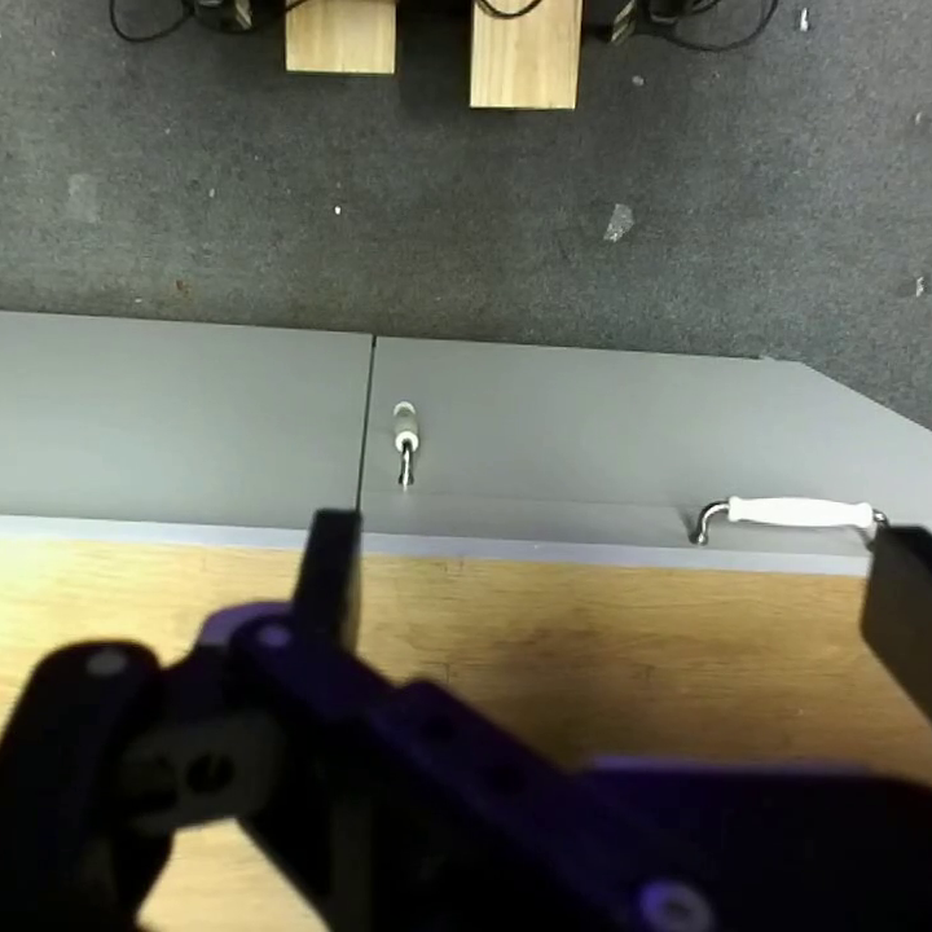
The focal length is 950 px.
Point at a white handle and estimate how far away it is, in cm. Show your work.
Position in the image: (799, 513)
Edges: (686, 520), (887, 519)
Apparent span = √((887 − 686)² + (520 − 519)²) = 201 px
Actual span ≈ 14.1 cm
Depth = focal length × actual span ÷ apparent span = 950 × 14.1 ÷ 201 = 66.6 cm
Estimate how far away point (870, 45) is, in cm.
139.5
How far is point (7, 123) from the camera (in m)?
1.42
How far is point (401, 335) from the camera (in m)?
1.52
